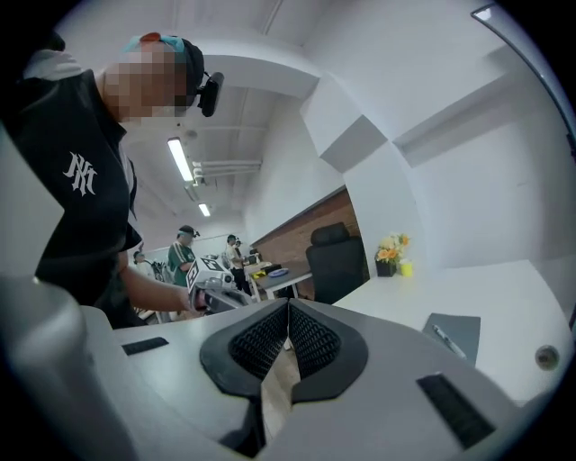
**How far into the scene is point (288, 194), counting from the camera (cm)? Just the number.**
175.5

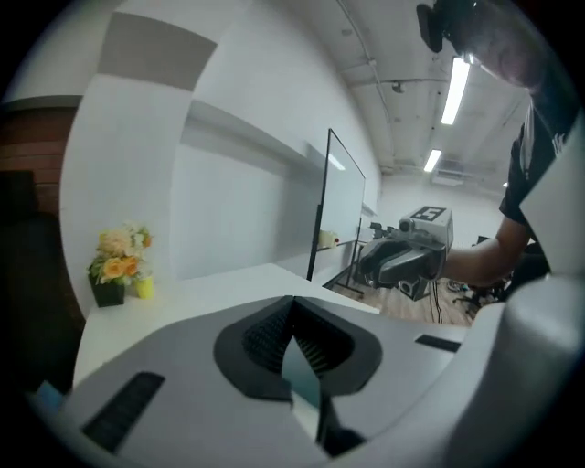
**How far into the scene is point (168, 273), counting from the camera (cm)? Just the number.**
38.9

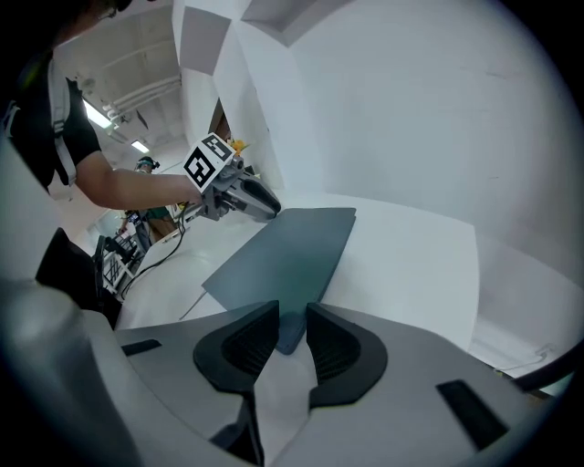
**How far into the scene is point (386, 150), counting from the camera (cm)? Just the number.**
19.9

